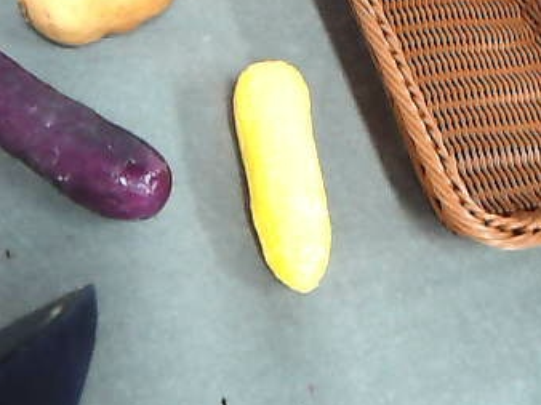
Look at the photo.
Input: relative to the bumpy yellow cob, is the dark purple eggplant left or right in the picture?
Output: left
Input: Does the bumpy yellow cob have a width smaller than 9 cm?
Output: Yes
